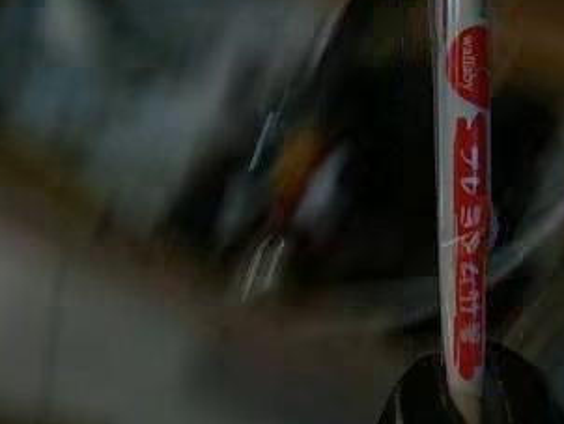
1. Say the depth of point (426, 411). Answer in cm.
Looks like 8.6 cm.
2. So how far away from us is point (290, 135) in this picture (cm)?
39.0 cm or so.
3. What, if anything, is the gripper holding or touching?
It's hard to tell, because no gripper is clearly visible, though a red-and-white stick meets a dark rounded shape at the lower right.
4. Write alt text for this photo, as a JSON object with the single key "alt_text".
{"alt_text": "A thin white stick with red printing stands upright on the right, against a dark, blurry background."}
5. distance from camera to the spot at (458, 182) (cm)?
9.4 cm or so.
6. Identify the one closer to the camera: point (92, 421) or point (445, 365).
Closer: point (445, 365)
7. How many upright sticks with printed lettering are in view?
Just one
